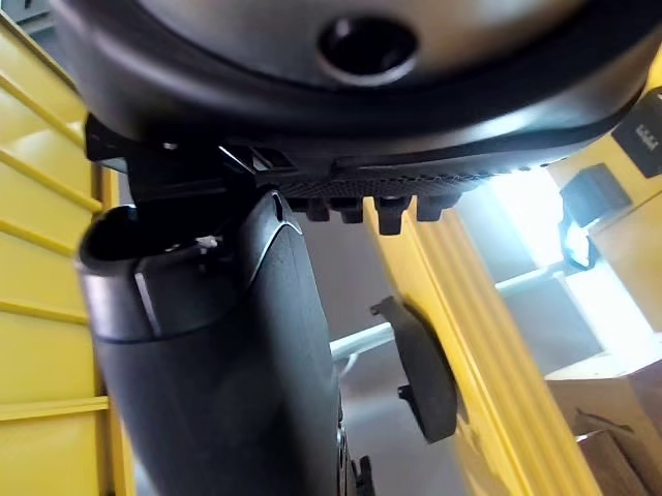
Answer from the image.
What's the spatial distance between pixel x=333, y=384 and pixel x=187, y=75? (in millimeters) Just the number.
98
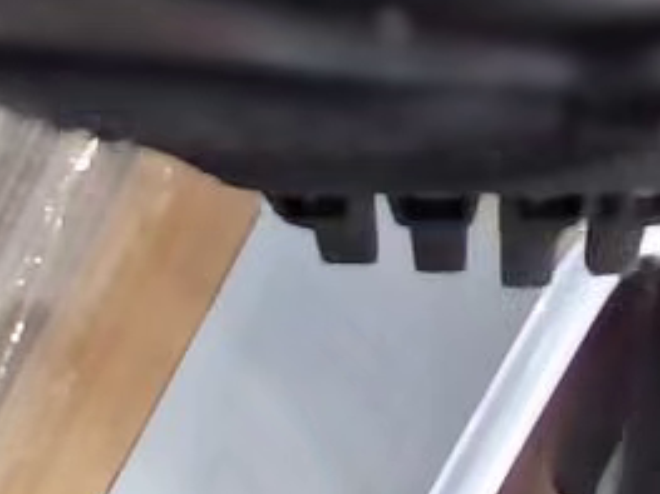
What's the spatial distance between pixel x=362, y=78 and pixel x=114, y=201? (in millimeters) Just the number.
782
